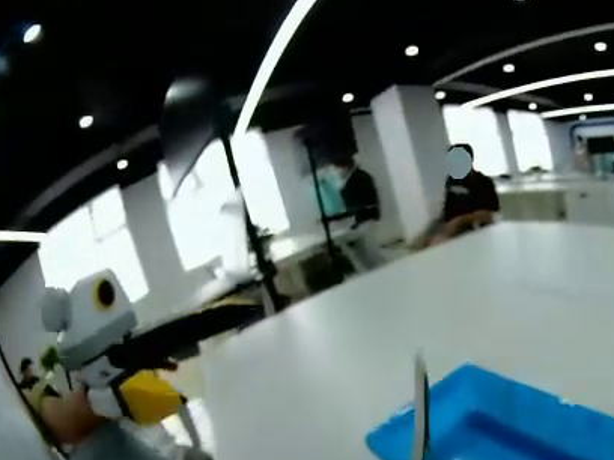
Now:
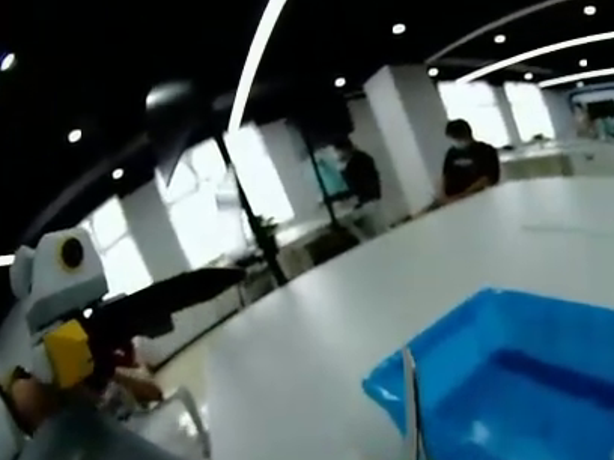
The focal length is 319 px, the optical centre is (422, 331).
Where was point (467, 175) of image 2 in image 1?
[462, 203]
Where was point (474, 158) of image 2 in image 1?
[471, 189]
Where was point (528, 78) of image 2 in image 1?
[532, 108]
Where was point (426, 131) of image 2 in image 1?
[427, 153]
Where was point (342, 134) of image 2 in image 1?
[344, 153]
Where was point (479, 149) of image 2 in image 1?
[476, 181]
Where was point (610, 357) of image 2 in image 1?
[554, 429]
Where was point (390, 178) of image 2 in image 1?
[388, 198]
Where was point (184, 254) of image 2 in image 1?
[177, 253]
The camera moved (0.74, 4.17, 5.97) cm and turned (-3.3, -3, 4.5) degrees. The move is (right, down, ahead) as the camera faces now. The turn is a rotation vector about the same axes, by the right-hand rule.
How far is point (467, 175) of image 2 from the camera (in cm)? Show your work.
Match in image 1: (462, 203)
Lens distortion: too large to triangulate
Depth by eye ≈ 215.0 cm
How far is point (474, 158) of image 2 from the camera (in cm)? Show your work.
Match in image 1: (471, 189)
Lens distortion: too large to triangulate
Depth by eye ≈ 208.9 cm
